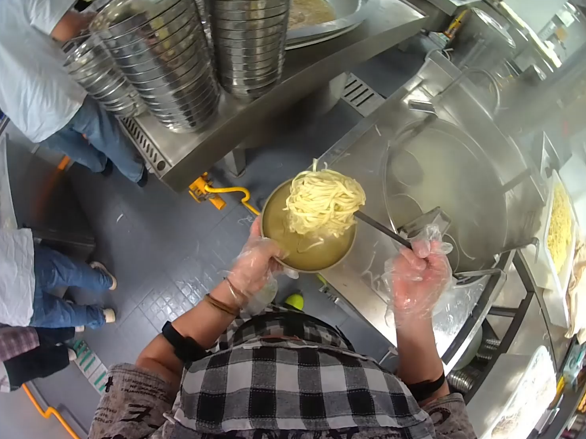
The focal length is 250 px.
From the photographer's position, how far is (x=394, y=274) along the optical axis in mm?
304

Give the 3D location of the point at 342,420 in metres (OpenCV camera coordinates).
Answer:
(0.045, 0.179, 0.160)

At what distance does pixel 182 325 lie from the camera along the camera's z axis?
0.306 meters

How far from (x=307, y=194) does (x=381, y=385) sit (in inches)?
8.93

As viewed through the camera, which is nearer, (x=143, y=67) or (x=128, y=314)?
(x=143, y=67)

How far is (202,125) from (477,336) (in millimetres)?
1698

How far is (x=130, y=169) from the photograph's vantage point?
1.115 meters

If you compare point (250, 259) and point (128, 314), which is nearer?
point (250, 259)

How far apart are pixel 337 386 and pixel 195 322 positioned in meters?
0.214

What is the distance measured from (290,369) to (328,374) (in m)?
0.040

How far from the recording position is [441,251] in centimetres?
27.0

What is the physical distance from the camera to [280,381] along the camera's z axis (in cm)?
19.4

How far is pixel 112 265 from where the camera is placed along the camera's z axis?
115.3 cm

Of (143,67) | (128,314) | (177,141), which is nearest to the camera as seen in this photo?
(143,67)

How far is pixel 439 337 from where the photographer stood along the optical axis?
55.5 centimetres

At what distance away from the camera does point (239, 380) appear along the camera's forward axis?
0.597 feet

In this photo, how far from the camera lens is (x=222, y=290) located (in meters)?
0.342

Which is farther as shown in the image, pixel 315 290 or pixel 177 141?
pixel 315 290

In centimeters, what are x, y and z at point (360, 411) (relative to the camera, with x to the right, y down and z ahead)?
(6.4, 17.8, 16.8)

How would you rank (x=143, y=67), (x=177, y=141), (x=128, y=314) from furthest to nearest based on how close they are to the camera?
(x=128, y=314)
(x=177, y=141)
(x=143, y=67)

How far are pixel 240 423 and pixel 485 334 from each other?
2024mm

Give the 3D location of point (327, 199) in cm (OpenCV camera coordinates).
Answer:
(3.7, -2.1, 25.9)

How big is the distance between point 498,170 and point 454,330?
1.831 feet
